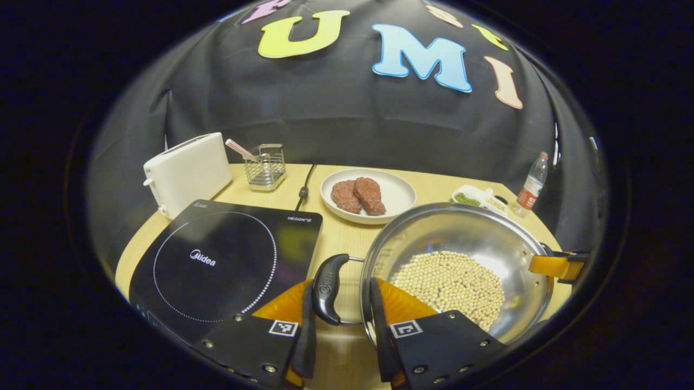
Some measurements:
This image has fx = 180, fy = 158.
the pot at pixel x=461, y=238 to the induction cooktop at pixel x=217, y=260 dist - 34.1cm
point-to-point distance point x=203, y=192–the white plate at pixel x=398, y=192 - 49.2cm
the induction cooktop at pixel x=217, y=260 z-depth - 15.1cm
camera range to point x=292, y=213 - 24.8cm
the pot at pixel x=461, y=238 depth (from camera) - 22.0cm
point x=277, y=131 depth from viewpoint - 52.2cm
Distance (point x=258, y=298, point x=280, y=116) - 57.5cm
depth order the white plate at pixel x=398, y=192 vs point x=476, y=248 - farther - the white plate at pixel x=398, y=192
